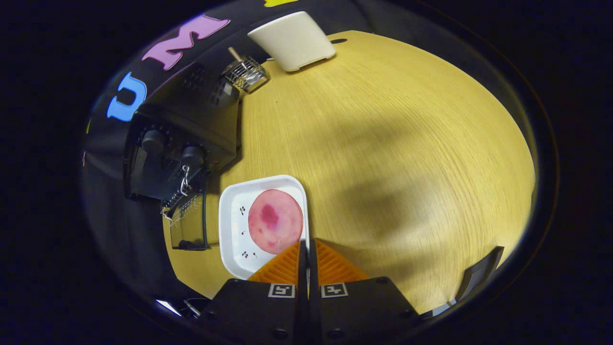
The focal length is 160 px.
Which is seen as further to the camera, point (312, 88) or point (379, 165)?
point (312, 88)

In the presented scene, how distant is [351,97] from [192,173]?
29.3 centimetres

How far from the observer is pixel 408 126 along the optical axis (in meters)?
0.146

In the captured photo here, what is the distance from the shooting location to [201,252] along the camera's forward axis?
0.248 metres

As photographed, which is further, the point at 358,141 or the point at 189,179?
the point at 189,179

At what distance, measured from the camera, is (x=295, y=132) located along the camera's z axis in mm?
213

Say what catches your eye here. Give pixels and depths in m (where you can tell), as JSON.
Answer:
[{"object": "small wire basket", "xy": [246, 73]}, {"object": "white plate", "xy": [234, 225], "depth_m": 0.212}, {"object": "wooden table", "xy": [383, 143], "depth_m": 0.154}, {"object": "white tilted container", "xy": [293, 40]}, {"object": "black toaster oven", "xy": [181, 129], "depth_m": 0.136}]

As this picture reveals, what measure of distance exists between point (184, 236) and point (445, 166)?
1.798 ft

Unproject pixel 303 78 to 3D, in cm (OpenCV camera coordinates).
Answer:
(-1.5, -23.3, 25.6)

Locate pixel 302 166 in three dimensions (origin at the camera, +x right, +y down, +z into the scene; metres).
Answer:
(-0.010, -0.016, 0.189)

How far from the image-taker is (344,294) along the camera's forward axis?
5.6 centimetres

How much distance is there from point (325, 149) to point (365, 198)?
0.263 ft

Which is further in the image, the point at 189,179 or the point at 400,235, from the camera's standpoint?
the point at 189,179

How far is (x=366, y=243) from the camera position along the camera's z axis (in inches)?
5.18

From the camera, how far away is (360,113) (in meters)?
0.177

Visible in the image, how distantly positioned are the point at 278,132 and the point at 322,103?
0.278 feet

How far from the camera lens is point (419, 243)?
4.28 inches

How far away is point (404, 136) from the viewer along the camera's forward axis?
14.6 centimetres
